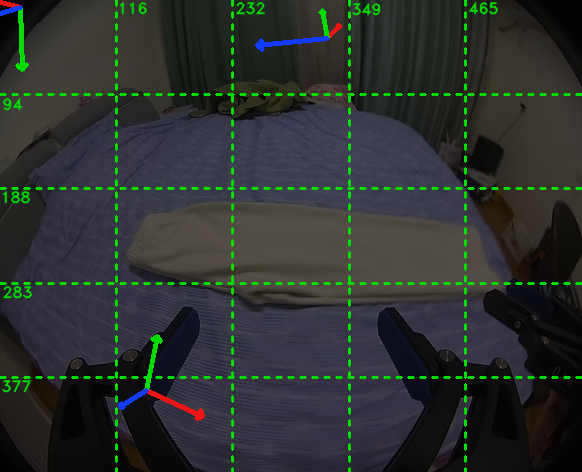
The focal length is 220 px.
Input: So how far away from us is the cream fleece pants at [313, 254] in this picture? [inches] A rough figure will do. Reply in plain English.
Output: About 19 in.
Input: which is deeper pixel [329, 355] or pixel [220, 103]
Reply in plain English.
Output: Probably pixel [220, 103].
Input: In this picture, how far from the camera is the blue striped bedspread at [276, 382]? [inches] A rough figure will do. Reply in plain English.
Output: I'd say 12 in.
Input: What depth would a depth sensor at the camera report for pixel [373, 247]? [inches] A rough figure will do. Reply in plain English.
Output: 19 in, roughly.
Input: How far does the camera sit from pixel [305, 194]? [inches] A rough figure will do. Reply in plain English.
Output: About 24 in from the camera.
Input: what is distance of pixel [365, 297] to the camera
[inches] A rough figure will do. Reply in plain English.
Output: It's roughly 16 in from the lens.
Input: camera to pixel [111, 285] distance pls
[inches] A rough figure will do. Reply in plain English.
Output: Roughly 17 in.
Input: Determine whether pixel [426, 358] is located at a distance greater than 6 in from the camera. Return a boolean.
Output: false
